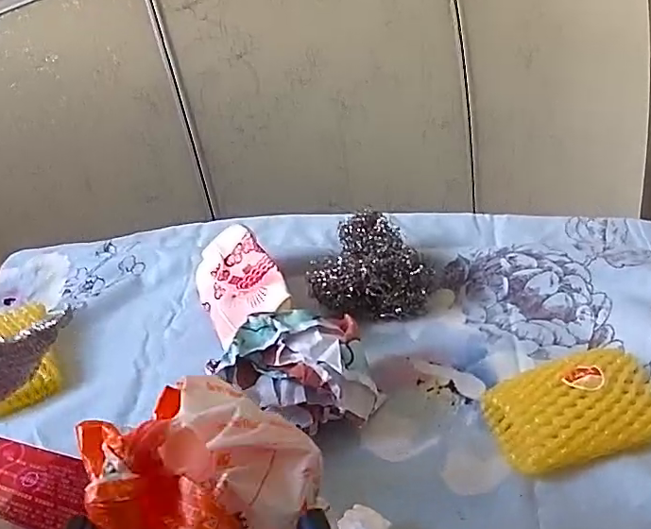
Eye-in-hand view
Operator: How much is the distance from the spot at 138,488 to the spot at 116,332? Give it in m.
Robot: 0.251 m
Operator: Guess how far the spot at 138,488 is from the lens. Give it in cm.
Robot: 10.7 cm
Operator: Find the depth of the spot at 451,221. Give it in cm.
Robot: 38.0 cm
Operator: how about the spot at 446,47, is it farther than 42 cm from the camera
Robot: Yes
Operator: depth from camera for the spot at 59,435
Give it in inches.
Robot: 10.6 in
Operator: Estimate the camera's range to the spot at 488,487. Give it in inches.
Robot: 8.7 in
